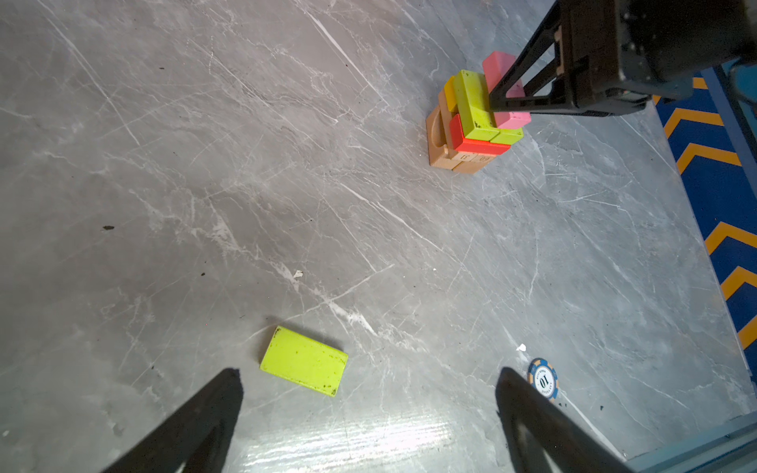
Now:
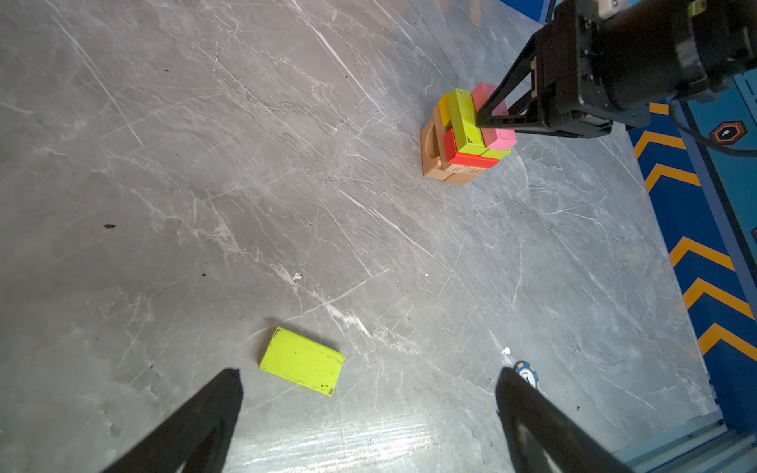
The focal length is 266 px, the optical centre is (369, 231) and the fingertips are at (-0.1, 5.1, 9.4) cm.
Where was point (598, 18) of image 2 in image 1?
out of view
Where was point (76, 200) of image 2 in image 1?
[75, 202]
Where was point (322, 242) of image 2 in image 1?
[323, 238]
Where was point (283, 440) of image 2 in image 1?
[286, 441]
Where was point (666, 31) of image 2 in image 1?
out of view
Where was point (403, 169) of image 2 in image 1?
[408, 159]
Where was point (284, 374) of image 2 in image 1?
[285, 374]
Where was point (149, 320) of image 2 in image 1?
[149, 321]
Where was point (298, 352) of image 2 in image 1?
[299, 352]
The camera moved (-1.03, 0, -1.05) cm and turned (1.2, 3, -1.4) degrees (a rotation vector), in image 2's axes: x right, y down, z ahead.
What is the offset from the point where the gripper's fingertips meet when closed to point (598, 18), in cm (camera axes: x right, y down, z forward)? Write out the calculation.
In image 1: out of view, so can't triangulate
Depth by eye ≈ 17.4 cm
Right of the camera ≈ 15.1 cm
Down from the camera ≈ -13.1 cm
Offset = (right, down, depth) - fingertips = (15.1, -13.1, 17.4) - (-0.1, 5.1, 9.4) = (15.2, -18.2, 8.0) cm
Would the fingertips close on that exact spot? no
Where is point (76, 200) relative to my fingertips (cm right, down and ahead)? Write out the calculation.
In image 1: (75, 202)
Lens distortion: small
Corrected for the turn = (75, 202) rotated by (-1.2, -3, 1.4) degrees = (44, 198)
Parallax in x = 44 - 76 = -32 px
Pixels from centre = 44 - 369 = -325 px
Depth = (focal length × move right - pixels from centre × move ahead) / parallax = (266 × (-1.03) - (-325) × (-1.05)) / (-32) = (-273.98 - 341.25) / (-32) = -615.23 / (-32) = 19.2 cm
Right of the camera = (x - centre x) × depth / focal length = (76 - 369) × 19.2 / 266 = -21.1 cm
Down from the camera = (y - centre y) × depth / focal length = (200 - 231) × 19.2 / 266 = -2.2 cm
Offset = (right, down, depth) - fingertips = (-21.1, -2.2, 19.2) - (-0.1, 5.1, 9.4) = (-21.0, -7.3, 9.8) cm
Would the fingertips close on that exact spot? no
